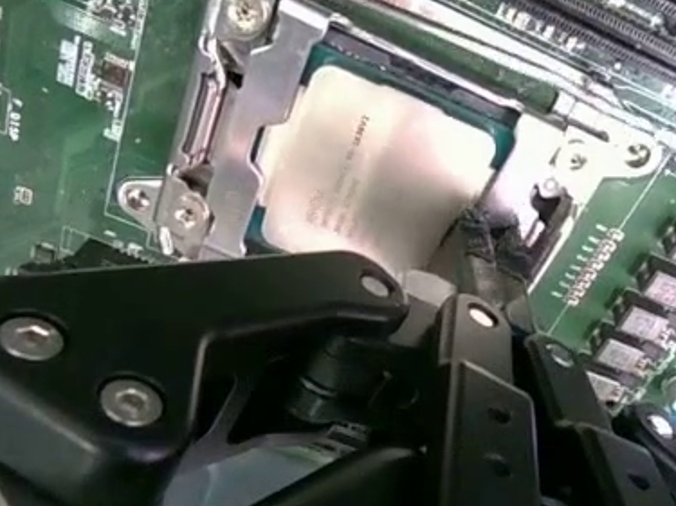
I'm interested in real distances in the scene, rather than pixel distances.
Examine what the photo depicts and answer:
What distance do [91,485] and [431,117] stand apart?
9.5cm

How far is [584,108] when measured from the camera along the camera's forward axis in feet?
0.458

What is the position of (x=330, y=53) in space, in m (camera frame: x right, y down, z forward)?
(-0.001, -0.037, 0.139)

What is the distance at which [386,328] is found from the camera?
108mm

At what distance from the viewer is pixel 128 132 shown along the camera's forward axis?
0.529 ft

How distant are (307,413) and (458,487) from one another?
0.039m

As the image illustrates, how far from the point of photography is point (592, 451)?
0.090 meters

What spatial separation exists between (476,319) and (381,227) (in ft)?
0.144

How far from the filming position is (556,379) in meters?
0.110

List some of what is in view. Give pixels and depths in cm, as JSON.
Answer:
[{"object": "silvery cpu cover", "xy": [229, 89], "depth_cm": 14.6}]

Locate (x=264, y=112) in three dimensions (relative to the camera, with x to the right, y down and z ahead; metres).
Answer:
(-0.014, -0.027, 0.146)

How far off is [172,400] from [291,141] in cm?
8.2

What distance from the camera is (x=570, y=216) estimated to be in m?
0.147

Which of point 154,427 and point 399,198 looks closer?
point 154,427

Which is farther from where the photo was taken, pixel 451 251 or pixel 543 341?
pixel 451 251

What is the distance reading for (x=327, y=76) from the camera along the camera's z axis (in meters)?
0.140

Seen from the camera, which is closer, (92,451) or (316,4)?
(92,451)

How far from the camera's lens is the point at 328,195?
0.152 meters
